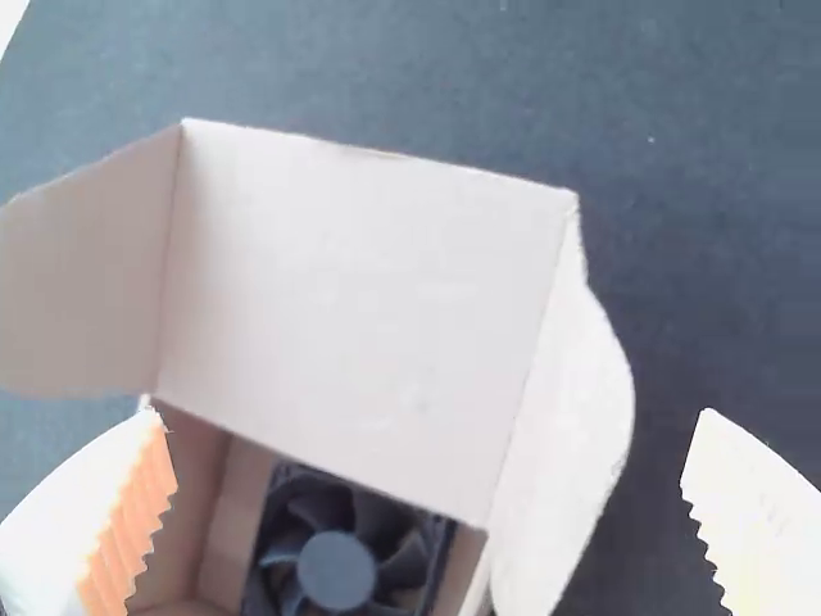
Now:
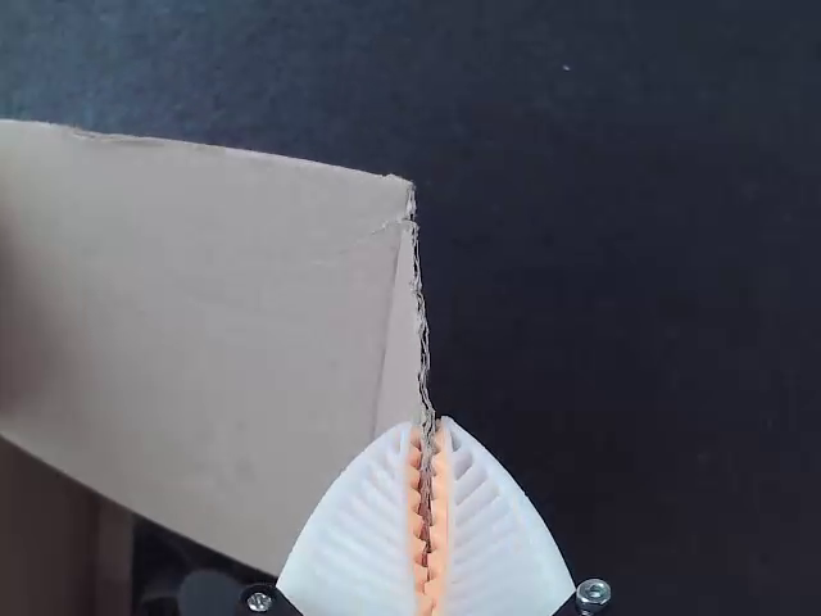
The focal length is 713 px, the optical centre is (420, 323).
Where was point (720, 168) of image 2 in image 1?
[757, 220]
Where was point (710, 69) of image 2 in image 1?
[751, 142]
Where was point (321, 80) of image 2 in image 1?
[447, 135]
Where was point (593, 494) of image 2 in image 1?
[654, 474]
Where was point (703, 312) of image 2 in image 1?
[742, 331]
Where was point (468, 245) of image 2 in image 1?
hidden
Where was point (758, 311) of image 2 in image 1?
[784, 331]
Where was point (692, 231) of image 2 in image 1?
[734, 268]
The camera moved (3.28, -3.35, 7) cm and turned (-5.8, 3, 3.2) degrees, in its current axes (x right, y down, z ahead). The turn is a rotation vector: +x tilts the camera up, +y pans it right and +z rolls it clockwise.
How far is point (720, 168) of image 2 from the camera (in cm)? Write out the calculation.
In image 1: (757, 220)
Lens distortion: too large to triangulate
Depth by eye ≈ 26.0 cm
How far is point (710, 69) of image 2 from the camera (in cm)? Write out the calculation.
In image 1: (751, 142)
Lens distortion: too large to triangulate
Depth by eye ≈ 26.1 cm
